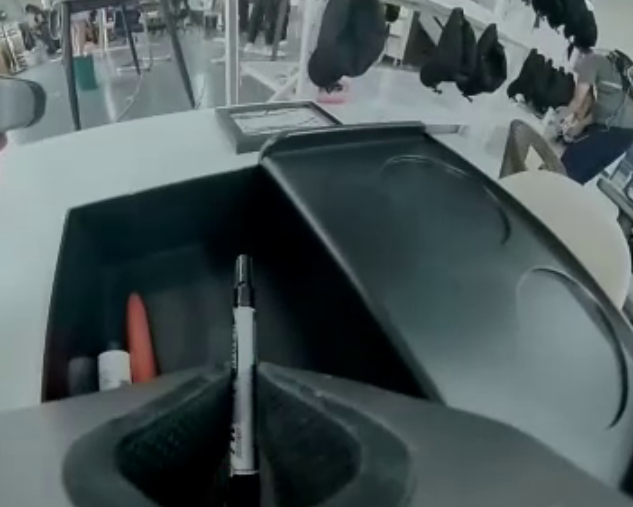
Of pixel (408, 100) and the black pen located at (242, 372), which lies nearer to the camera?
the black pen located at (242, 372)
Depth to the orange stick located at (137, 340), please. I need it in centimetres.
11.9 cm
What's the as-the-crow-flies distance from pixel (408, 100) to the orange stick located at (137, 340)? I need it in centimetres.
104.2 cm
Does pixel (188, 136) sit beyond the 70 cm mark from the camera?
nope
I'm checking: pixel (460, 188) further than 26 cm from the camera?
nope
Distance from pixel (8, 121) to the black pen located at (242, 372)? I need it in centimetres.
16.4 cm
